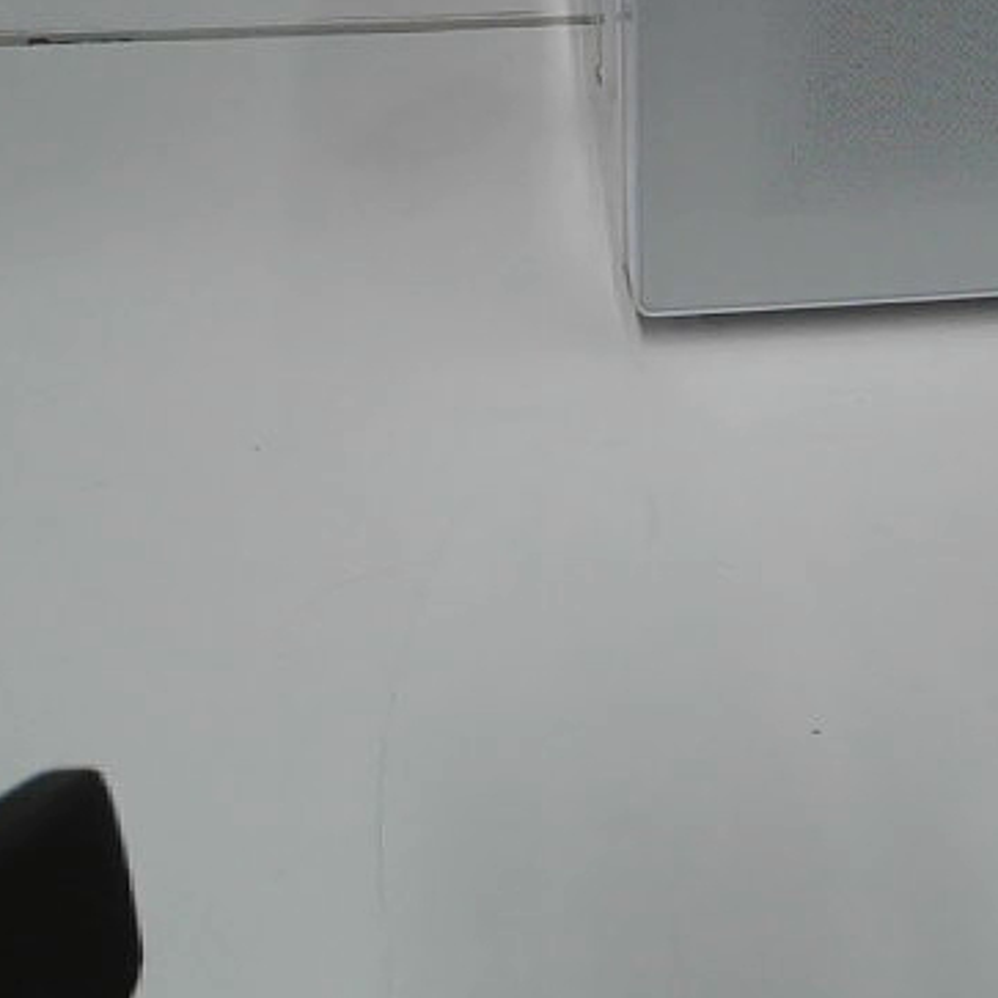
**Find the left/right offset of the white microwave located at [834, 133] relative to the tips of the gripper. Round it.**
Maybe 6 cm right.

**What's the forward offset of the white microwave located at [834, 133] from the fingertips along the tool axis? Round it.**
It's 40 cm.

